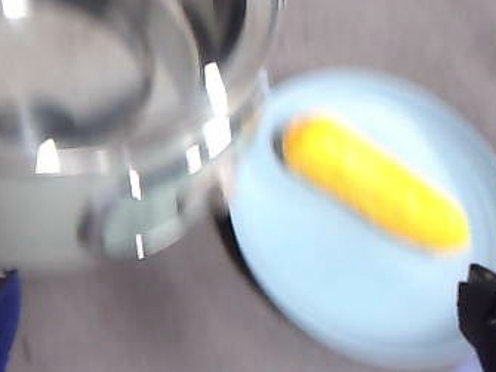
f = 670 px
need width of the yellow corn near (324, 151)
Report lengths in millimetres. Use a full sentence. To fit around the yellow corn near (324, 151), the fingers should spread 42 mm.
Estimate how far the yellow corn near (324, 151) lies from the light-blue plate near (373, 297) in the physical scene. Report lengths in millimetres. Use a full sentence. Between the light-blue plate near (373, 297) and the yellow corn near (324, 151), the distance is 94 mm.
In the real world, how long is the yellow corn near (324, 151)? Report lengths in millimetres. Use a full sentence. In real life, the yellow corn near (324, 151) is about 134 mm long.
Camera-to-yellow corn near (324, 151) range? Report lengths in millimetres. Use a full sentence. The image puts the yellow corn near (324, 151) at a depth of 423 mm.
